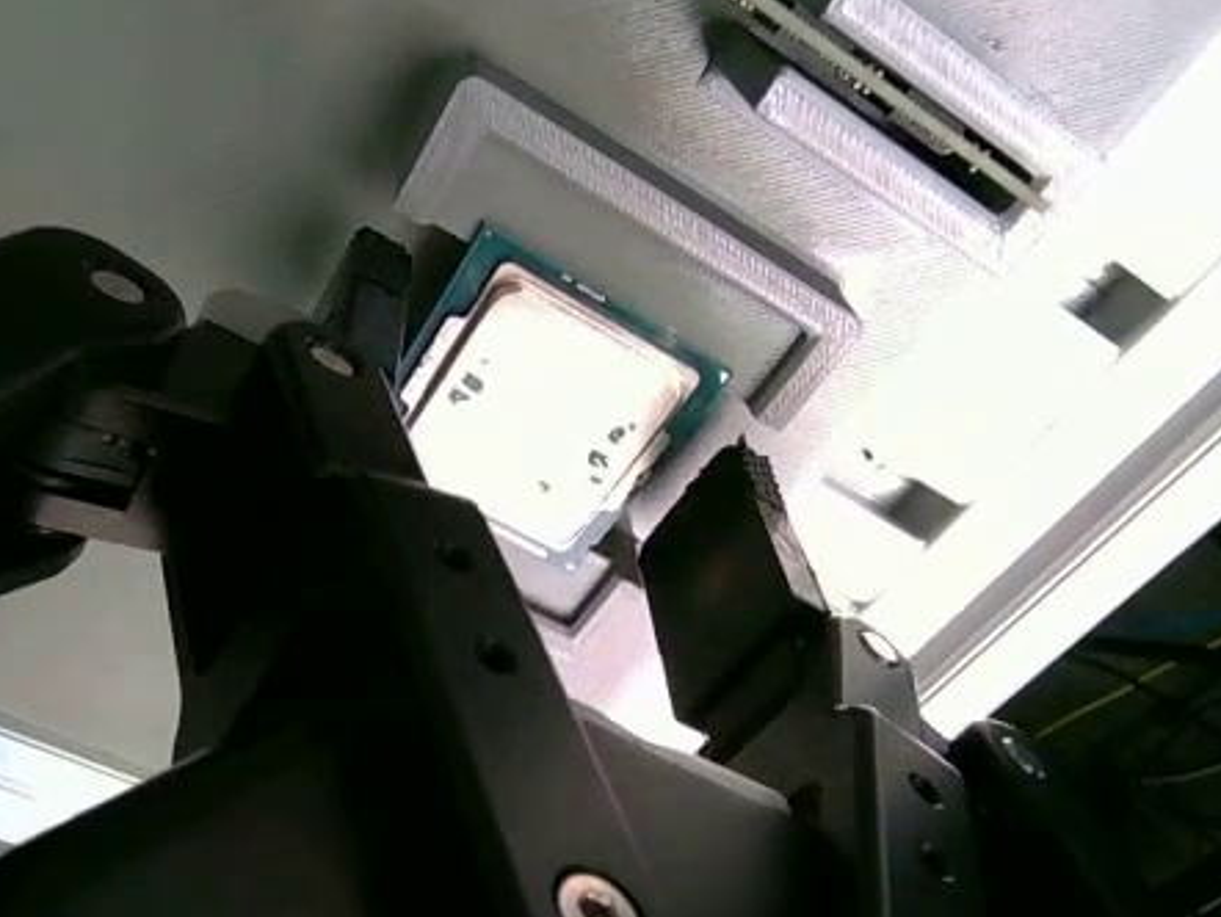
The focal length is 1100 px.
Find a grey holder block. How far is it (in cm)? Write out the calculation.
Pixel: (517, 167)
Edges: (432, 133), (836, 361)
Apparent size = √((836 - 432)² + (361 - 133)²) = 464 px
Actual size ≈ 5.7 cm
Distance = focal length × actual size / apparent size = 1100 × 5.7 / 464 = 13.5 cm
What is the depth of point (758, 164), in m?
0.14
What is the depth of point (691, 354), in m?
0.14
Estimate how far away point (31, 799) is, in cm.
21.9
